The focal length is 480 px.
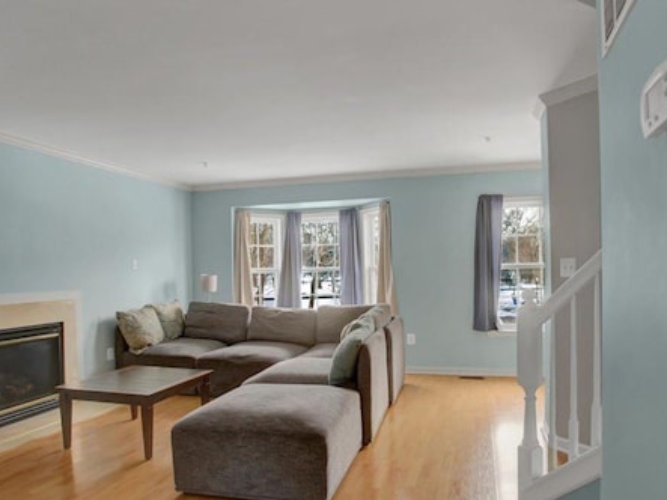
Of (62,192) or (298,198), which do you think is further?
(298,198)

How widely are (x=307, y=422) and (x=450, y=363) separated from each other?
3226mm

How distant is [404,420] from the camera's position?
12.5ft

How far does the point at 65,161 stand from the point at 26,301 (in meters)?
1.34

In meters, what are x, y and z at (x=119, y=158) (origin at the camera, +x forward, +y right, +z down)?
(4.88, -2.08, -0.88)

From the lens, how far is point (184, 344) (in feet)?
16.4

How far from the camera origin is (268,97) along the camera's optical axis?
3.18 metres

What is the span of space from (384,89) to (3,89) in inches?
90.0

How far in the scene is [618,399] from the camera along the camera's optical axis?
1.05 m

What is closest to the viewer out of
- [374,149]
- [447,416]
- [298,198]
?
[447,416]

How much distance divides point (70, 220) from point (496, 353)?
451 centimetres

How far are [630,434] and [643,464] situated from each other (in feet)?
0.29

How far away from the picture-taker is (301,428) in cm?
250

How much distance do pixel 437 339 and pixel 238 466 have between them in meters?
3.34

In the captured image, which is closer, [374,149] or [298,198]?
[374,149]

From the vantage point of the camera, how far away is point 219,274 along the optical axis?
632 cm

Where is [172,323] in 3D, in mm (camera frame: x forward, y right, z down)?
(5405, -1774, 816)

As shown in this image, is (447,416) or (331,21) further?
(447,416)

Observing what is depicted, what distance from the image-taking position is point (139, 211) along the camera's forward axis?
18.1ft

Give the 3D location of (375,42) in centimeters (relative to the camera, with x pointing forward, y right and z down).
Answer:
(243, 21, -102)

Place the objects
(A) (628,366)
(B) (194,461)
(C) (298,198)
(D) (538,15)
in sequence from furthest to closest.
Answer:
(C) (298,198)
(B) (194,461)
(D) (538,15)
(A) (628,366)

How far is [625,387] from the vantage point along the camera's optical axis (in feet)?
3.27

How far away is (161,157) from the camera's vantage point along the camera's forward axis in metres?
4.82
